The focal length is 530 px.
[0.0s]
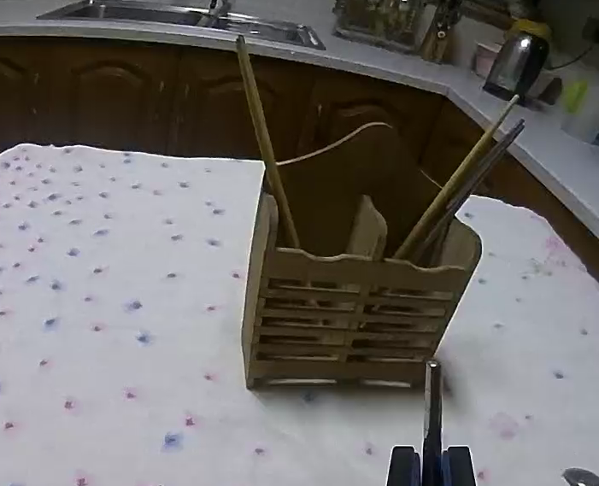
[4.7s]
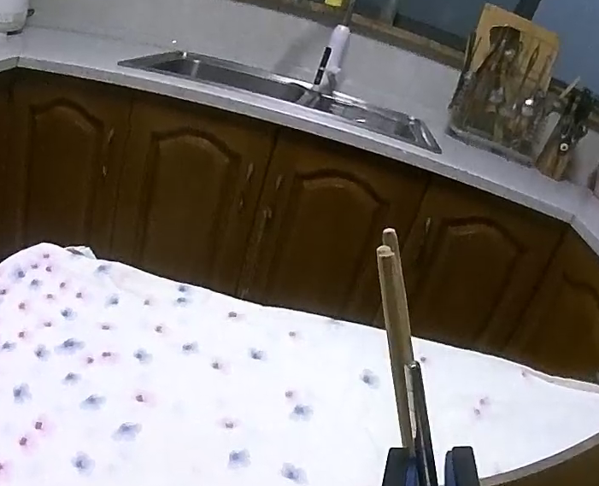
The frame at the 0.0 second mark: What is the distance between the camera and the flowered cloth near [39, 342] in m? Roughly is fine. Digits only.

0.37

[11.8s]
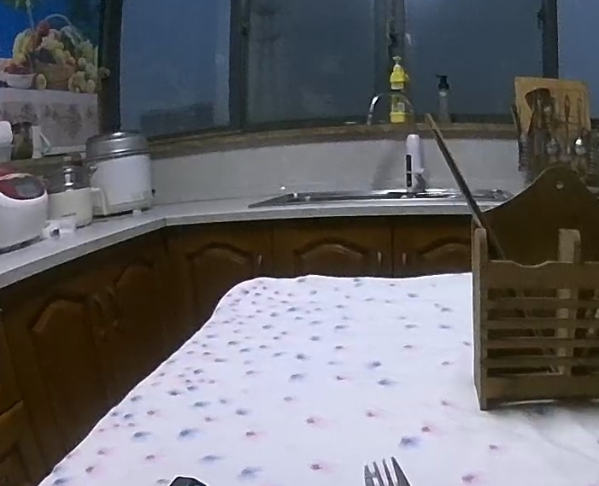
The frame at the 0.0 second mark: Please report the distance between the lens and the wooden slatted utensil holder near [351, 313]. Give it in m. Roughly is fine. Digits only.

0.36

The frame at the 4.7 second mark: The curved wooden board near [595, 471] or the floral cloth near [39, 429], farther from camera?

floral cloth

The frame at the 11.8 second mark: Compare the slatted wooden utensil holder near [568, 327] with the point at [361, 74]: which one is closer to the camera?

slatted wooden utensil holder near [568, 327]

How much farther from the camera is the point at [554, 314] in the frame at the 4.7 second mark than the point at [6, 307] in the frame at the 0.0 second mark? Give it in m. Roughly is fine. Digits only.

0.72

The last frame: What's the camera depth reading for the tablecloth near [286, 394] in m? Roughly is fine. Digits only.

0.44

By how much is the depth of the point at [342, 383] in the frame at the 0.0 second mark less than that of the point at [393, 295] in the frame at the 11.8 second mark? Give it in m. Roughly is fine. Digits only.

0.28

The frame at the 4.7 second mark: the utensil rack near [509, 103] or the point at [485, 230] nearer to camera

point at [485, 230]

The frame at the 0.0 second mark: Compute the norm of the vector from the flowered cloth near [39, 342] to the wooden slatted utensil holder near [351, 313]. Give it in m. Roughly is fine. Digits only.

0.24

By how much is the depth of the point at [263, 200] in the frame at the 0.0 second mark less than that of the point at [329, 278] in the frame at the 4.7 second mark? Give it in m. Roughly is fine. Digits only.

0.91

